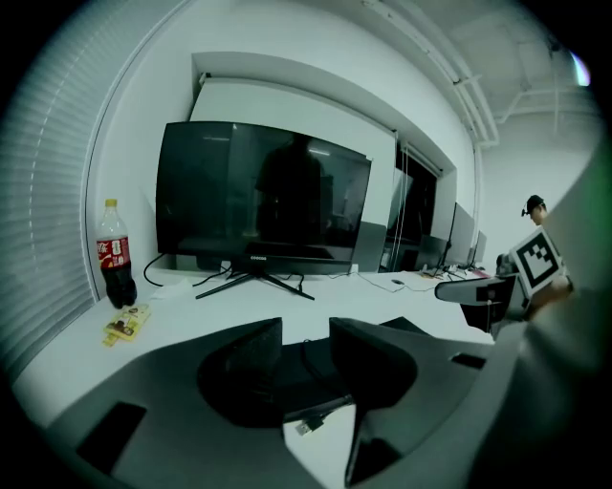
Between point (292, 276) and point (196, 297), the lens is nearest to point (196, 297).
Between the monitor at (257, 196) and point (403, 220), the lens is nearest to the monitor at (257, 196).
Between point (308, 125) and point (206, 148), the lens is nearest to point (206, 148).
